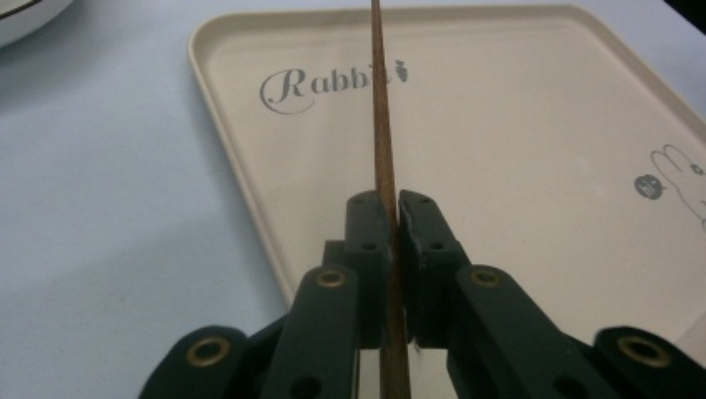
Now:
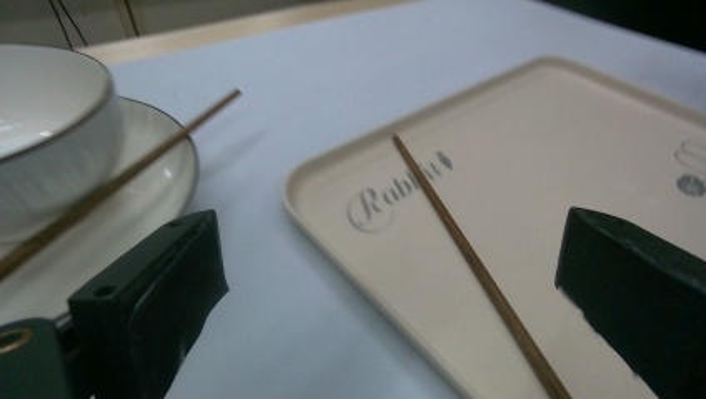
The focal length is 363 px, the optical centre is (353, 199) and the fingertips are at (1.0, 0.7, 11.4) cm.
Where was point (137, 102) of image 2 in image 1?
out of view
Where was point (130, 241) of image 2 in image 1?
out of view
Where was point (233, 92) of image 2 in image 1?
out of view
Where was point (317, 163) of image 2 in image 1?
[249, 21]
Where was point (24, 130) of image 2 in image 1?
out of view
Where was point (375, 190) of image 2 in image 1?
[306, 73]
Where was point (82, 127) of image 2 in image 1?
out of view
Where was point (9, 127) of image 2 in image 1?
out of view
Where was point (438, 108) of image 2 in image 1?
[422, 17]
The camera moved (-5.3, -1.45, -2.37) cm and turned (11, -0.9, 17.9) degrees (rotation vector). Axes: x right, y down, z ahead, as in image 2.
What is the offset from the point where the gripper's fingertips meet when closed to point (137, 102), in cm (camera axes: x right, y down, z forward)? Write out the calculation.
In image 1: out of view, so can't triangulate
Depth by eye ≈ 23.6 cm
Right of the camera ≈ -14.2 cm
Down from the camera ≈ -6.4 cm
Offset = (right, down, depth) − fingertips = (-14.2, -6.4, 23.6) − (1.0, 0.7, 11.4) = (-15.2, -7.1, 12.2) cm
Between the fingers? no
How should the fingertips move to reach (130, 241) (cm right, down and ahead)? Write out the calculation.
In image 1: out of view, so can't triangulate
Depth by eye ≈ 18.8 cm
Right of the camera = (x − centre x) × depth / focal length = (130 − 353) × 18.8 / 363 = -11.5 cm
Down from the camera = (y − centre y) × depth / focal length = (241 − 199) × 18.8 / 363 = 2.2 cm
Offset = (right, down, depth) − fingertips = (-11.5, 2.2, 18.8) − (1.0, 0.7, 11.4) = (-12.5, 1.5, 7.4) cm
Between the fingers? no
